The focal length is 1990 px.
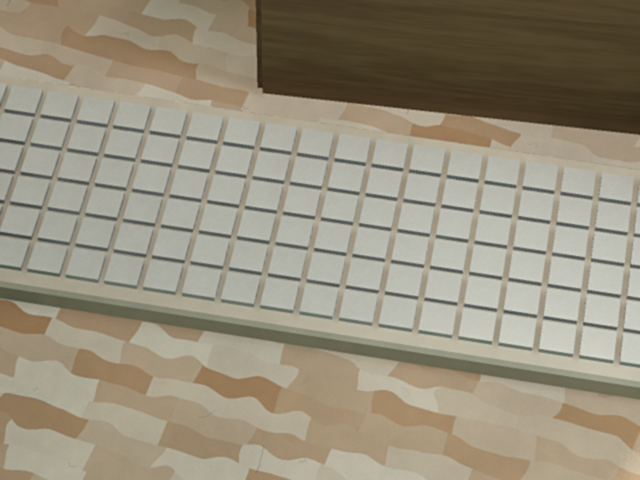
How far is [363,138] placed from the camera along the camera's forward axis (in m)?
1.004

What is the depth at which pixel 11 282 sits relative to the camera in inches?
37.48

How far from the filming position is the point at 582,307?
0.947 meters

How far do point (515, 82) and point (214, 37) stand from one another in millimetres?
169

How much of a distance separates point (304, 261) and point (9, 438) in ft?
0.537

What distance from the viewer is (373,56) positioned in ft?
3.309

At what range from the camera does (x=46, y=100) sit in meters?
1.017

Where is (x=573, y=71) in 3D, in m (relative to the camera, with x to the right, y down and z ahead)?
(0.127, -0.085, 0.998)

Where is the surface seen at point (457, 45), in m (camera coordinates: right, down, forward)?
(0.069, -0.097, 0.994)

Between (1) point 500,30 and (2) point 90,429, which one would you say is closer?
(2) point 90,429

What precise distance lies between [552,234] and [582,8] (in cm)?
11.1

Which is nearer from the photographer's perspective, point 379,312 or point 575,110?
point 379,312

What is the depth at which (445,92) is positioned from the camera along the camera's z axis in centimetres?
102.3

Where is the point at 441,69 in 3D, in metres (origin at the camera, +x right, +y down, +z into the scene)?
(0.062, -0.087, 1.010)

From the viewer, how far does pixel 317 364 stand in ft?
3.093

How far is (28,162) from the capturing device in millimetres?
992

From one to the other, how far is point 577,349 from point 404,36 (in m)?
0.183

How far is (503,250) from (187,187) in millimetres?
159

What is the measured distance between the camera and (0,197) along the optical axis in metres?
0.979

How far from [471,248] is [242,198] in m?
0.116
